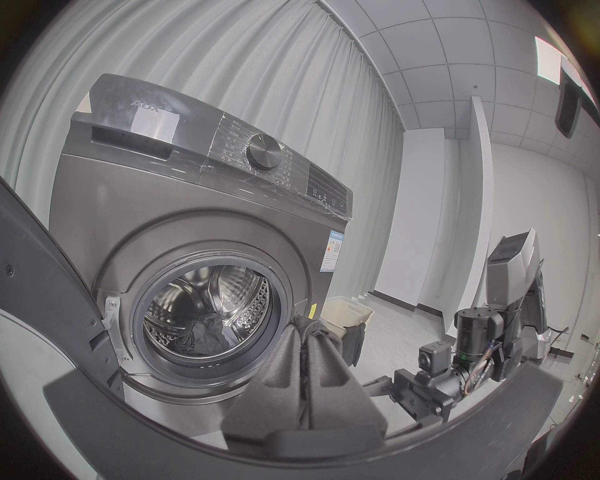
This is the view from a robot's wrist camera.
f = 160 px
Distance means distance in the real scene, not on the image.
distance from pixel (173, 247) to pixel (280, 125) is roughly 0.92 m
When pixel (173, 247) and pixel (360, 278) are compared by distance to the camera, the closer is pixel (173, 247).
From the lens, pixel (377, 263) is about 2.19 m away.
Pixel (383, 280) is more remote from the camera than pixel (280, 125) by 1.48 m.
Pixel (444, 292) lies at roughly 1.80 m from the camera.
